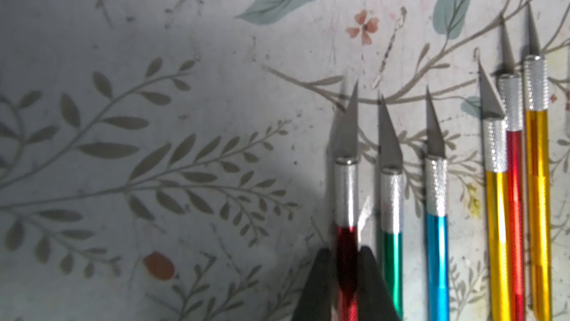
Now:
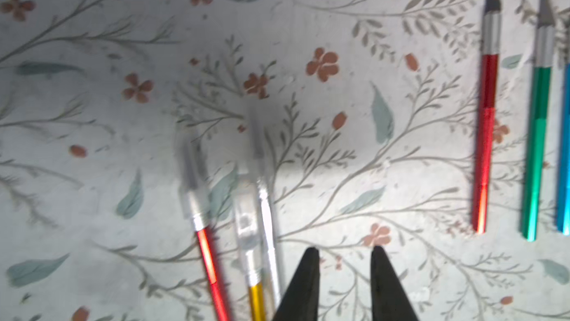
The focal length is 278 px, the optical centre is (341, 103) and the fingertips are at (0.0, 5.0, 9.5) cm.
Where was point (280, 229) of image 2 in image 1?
out of view
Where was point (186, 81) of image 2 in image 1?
out of view
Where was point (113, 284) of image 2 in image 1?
out of view
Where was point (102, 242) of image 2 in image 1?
out of view
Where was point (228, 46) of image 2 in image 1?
out of view
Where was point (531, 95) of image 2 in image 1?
[380, 265]
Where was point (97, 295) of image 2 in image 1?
out of view
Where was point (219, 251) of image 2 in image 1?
out of view
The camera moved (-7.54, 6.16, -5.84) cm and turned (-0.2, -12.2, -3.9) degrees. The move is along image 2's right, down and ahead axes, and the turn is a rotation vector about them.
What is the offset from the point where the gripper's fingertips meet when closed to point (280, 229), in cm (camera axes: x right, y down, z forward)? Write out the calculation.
In image 1: out of view, so can't triangulate
Depth by eye ≈ 15.1 cm
Right of the camera ≈ -3.3 cm
Down from the camera ≈ 6.4 cm
From the fingertips = (right, down, depth) - fingertips = (-3.3, 6.4, 15.1) - (0.0, 5.0, 9.5) = (-3.3, 1.4, 5.6) cm
Is that point where the fingertips would close? no
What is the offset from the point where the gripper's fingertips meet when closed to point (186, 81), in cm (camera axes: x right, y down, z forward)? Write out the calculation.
In image 1: out of view, so can't triangulate
Depth by eye ≈ 13.9 cm
Right of the camera = (x - centre x) · depth / focal length = (186 - 341) · 13.9 / 278 = -7.8 cm
Down from the camera = (y - centre y) · depth / focal length = (81 - 103) · 13.9 / 278 = -1.1 cm
From the fingertips = (right, down, depth) - fingertips = (-7.8, -1.1, 13.9) - (0.0, 5.0, 9.5) = (-7.8, -6.1, 4.4) cm
Is that point where the fingertips would close? no
